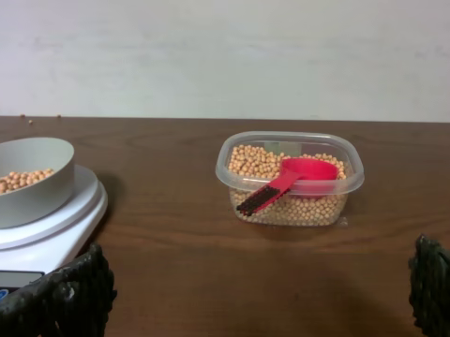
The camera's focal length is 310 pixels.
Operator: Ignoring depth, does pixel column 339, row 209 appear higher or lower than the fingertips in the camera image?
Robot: higher
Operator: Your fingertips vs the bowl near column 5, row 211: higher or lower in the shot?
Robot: lower
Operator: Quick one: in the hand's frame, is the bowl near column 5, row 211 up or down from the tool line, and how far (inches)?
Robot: down: 3
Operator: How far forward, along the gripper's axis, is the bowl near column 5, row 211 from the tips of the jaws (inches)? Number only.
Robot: 6
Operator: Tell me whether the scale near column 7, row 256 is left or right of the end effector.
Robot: left
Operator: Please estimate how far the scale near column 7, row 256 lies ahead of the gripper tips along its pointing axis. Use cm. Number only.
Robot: 15
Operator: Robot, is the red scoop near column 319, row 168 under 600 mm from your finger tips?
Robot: yes
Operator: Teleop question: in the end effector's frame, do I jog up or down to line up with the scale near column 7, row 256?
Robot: down
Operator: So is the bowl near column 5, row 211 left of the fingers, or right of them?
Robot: left
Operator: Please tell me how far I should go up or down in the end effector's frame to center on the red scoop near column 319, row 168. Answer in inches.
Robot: down: 3
